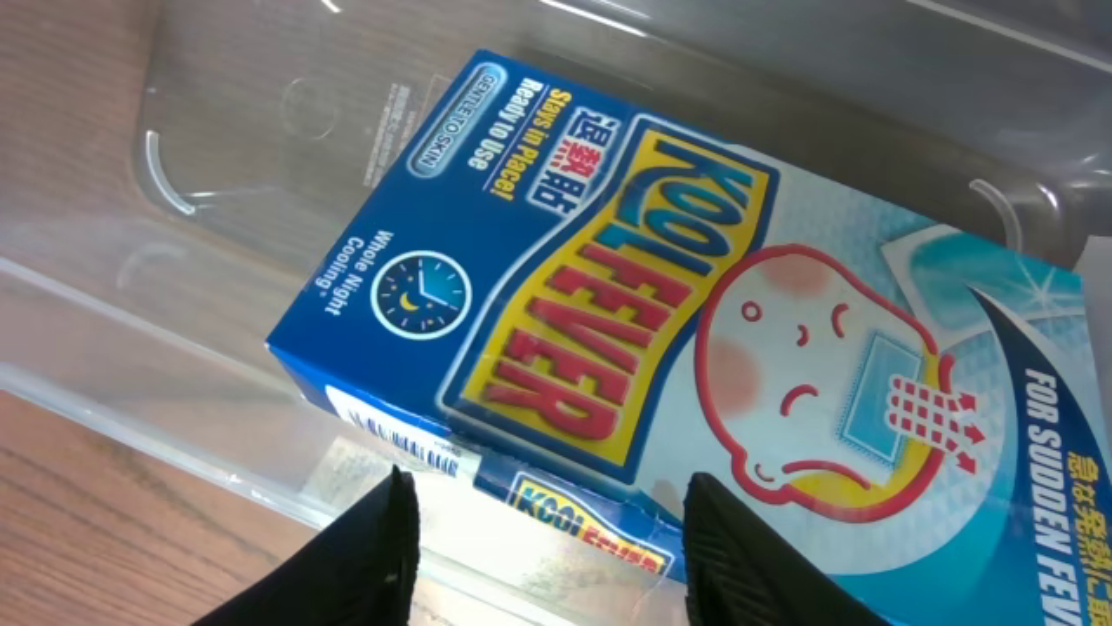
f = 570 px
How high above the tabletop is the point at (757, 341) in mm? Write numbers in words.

Fifty millimetres

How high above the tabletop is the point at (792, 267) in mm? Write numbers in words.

Thirty-six millimetres

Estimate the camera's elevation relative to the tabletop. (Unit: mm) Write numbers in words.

One hundred eighty-five millimetres

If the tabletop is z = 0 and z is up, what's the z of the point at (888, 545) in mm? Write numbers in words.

Seventy millimetres

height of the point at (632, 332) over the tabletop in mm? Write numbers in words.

Fifty-six millimetres

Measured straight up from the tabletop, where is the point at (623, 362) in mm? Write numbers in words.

Sixty-one millimetres

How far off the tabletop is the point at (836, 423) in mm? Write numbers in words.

Fifty-seven millimetres

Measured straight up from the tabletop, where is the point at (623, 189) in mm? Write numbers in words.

Thirty-four millimetres

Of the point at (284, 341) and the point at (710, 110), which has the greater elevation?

The point at (284, 341)

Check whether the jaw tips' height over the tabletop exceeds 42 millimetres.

Yes

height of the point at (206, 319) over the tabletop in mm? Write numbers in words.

Zero millimetres

